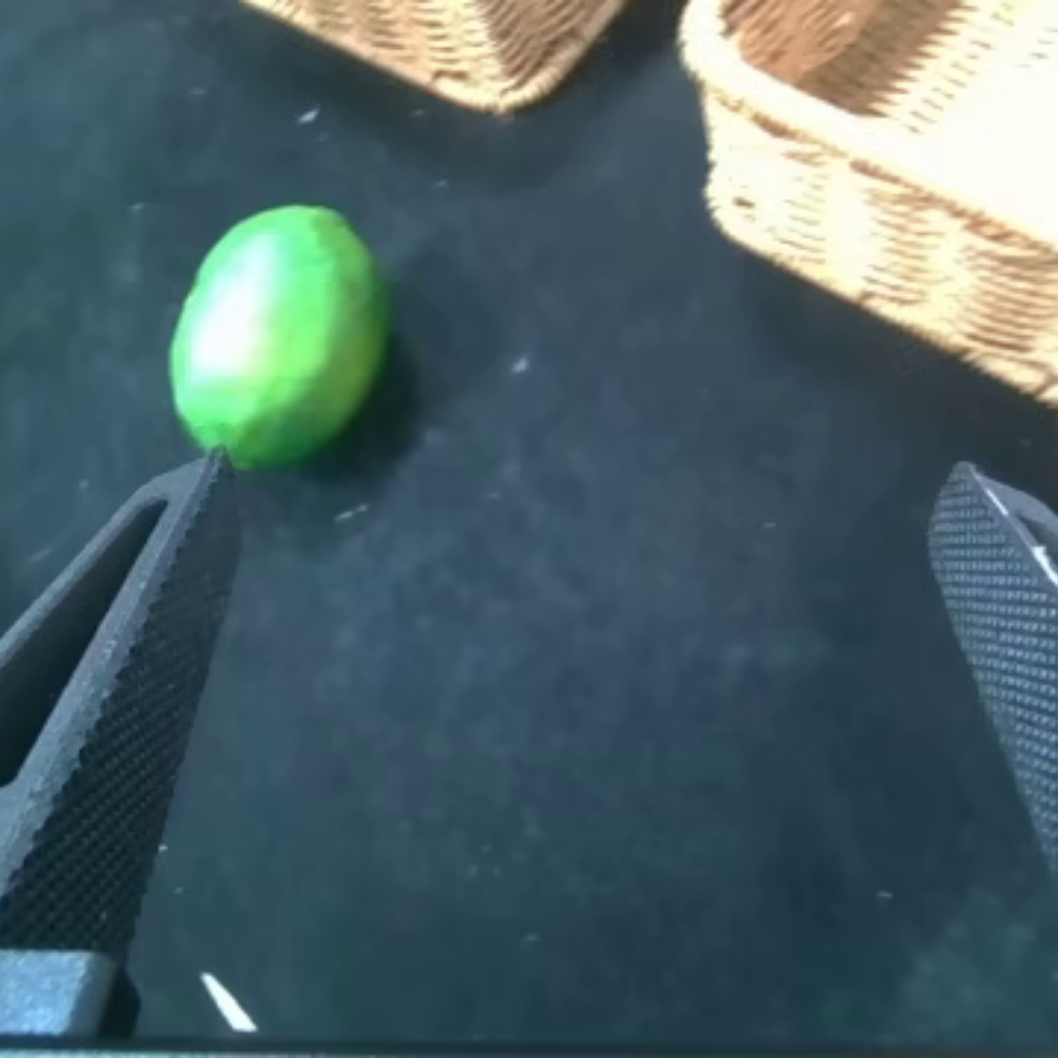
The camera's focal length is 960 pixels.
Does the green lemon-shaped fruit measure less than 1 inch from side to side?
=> no
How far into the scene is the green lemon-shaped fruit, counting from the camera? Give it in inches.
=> 10.9 inches
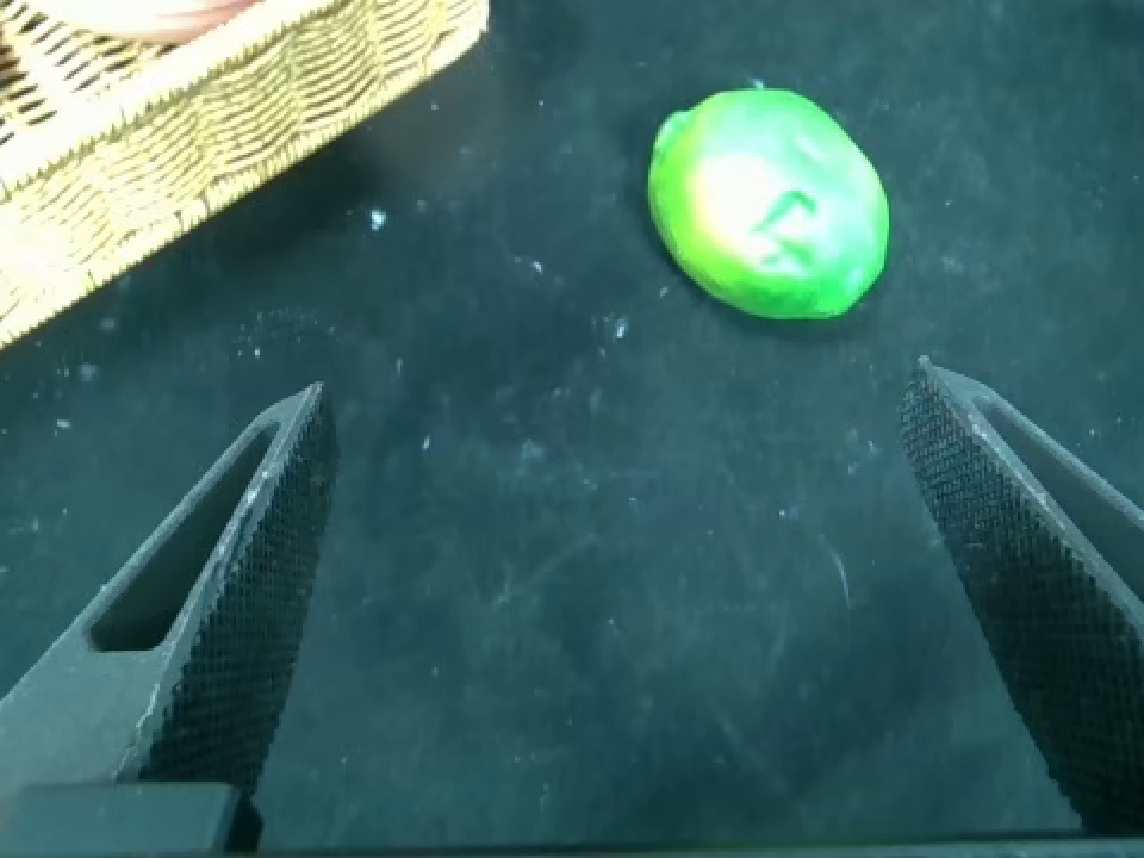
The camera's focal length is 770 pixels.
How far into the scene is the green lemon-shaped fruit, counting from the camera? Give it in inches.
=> 9.1 inches
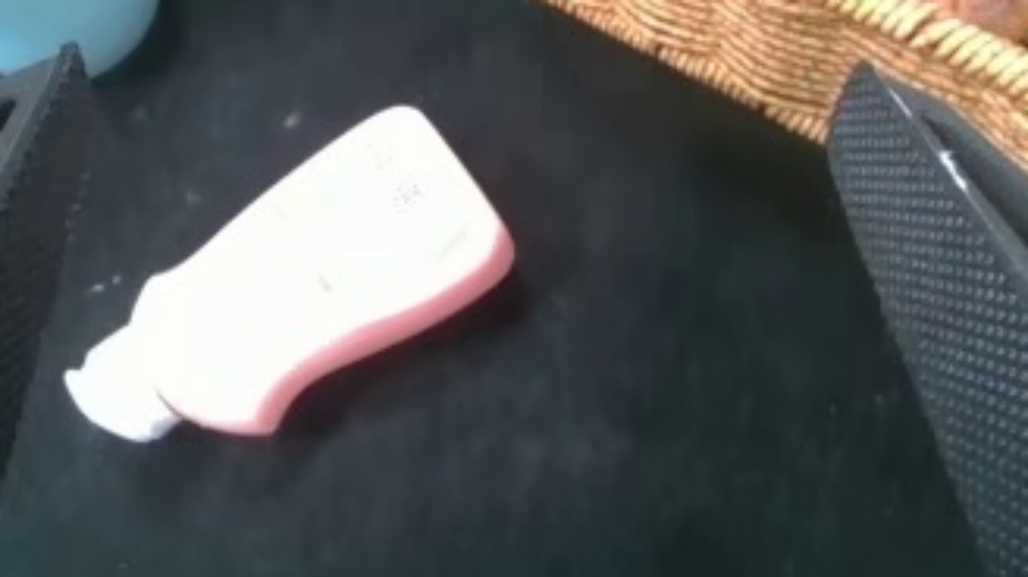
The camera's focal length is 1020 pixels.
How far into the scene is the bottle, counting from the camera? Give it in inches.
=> 9.9 inches
